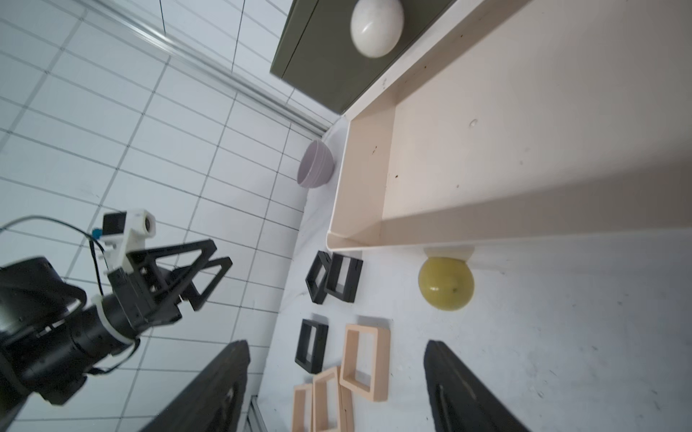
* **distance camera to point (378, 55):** 14.1 cm
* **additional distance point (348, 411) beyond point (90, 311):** 6.1 cm
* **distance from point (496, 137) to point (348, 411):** 32.6 cm
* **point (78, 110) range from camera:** 51.5 cm
